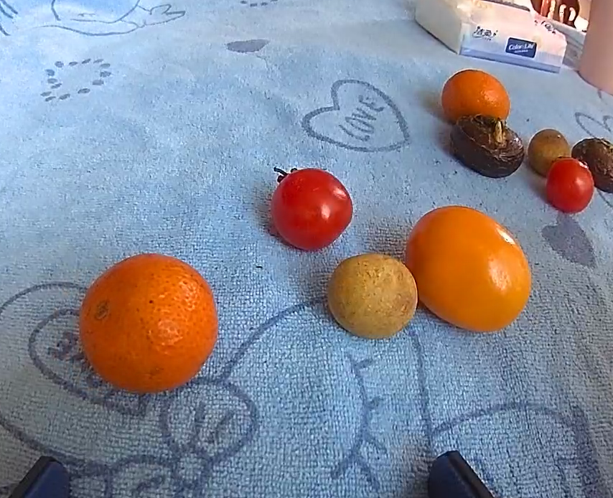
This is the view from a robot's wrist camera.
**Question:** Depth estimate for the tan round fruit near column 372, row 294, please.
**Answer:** Approx. 12.3cm.

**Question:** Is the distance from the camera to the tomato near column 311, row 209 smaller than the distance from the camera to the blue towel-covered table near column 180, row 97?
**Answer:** Yes.

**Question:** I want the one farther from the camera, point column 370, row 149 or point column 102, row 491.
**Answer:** Point column 370, row 149.

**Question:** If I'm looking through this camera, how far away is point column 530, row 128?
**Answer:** Approx. 25.8cm.

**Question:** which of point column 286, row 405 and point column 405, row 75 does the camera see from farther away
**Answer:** Point column 405, row 75.

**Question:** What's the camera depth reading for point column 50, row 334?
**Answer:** Approx. 12.6cm.

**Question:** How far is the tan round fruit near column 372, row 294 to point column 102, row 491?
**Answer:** Approx. 9.1cm.

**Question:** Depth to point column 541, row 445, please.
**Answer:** Approx. 11.2cm.

